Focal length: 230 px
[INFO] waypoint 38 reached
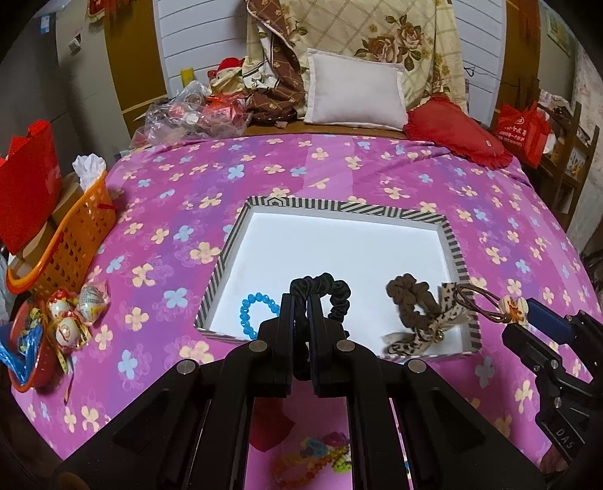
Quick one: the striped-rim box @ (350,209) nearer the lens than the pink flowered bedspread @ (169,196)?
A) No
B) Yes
B
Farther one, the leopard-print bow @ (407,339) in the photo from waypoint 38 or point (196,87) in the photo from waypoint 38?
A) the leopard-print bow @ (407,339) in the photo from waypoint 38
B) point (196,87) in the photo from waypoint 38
B
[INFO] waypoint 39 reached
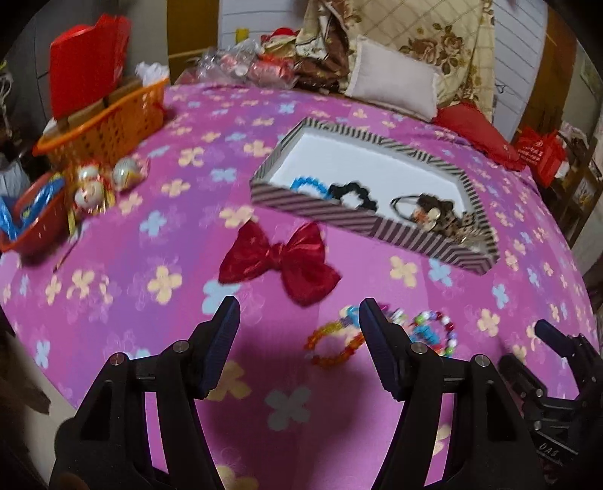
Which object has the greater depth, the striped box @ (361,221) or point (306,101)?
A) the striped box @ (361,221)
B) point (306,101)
B
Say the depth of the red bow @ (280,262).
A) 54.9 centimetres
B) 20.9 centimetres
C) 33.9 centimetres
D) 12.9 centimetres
B
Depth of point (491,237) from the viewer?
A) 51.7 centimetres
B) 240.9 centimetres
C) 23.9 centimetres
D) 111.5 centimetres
C
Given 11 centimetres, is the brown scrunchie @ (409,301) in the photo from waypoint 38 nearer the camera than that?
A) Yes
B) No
B
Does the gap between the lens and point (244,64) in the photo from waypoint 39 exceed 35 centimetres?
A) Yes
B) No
A
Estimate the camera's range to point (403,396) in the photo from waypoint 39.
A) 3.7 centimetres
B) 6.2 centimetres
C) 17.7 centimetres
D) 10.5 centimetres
B
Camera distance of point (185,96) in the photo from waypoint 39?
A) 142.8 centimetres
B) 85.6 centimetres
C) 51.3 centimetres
C
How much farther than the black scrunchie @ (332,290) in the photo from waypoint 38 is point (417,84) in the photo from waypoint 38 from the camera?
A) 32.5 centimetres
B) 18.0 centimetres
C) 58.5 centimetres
C
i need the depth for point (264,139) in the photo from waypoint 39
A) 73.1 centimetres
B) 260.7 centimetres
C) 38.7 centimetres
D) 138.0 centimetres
C
